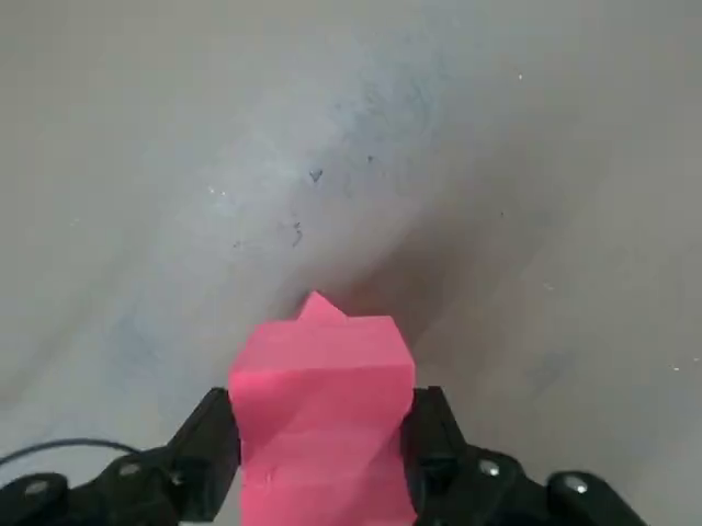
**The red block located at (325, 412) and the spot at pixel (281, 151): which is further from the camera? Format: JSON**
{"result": "spot at pixel (281, 151)"}

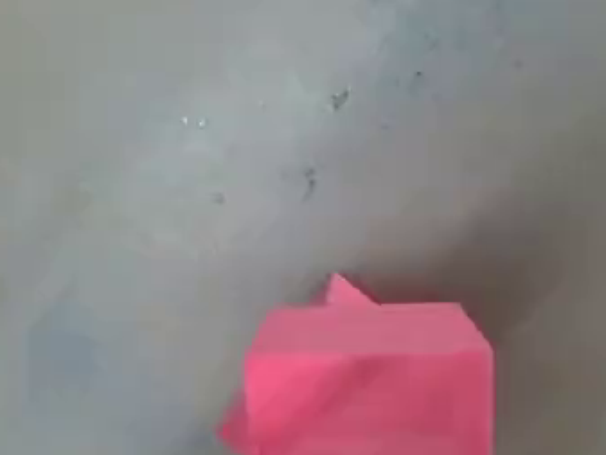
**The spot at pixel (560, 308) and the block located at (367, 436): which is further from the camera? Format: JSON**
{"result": "spot at pixel (560, 308)"}

